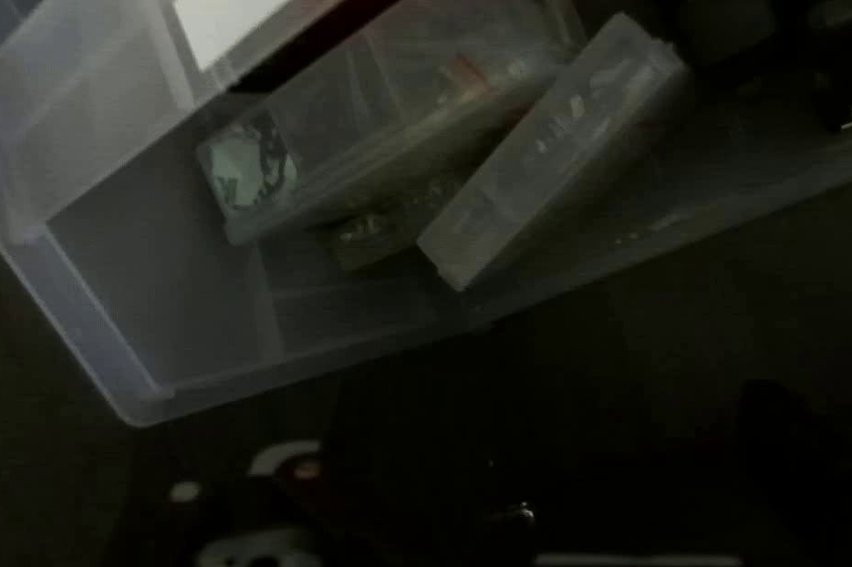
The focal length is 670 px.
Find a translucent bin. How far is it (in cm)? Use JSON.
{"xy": [612, 103], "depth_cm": 18.1}
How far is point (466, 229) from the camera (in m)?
0.205
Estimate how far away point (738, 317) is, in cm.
37.5
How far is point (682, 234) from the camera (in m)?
0.331
